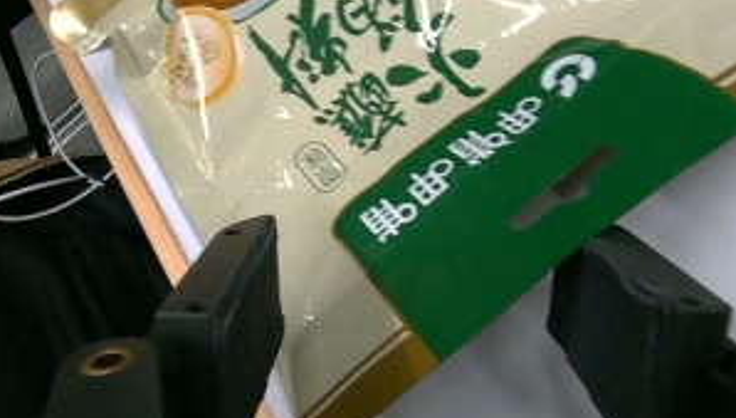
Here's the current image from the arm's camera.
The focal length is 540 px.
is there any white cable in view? Yes, on the left side.
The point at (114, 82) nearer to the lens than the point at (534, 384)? No.
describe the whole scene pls A cream plastic packet with green Chinese lettering and a green top section lies on a light surface with a wood-coloured edge. Two dark gripper jaws come in from the bottom of the frame. On the left, past the edge, there are white cables and dark material.
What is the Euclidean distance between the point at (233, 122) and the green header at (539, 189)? About 9.2 cm.
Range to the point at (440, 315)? About 10.4 cm.
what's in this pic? A gripper's two dark jaws are near a shiny cream food packet with a green top section and Chinese writing.
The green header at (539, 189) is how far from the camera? About 10.9 cm.
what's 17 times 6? 102
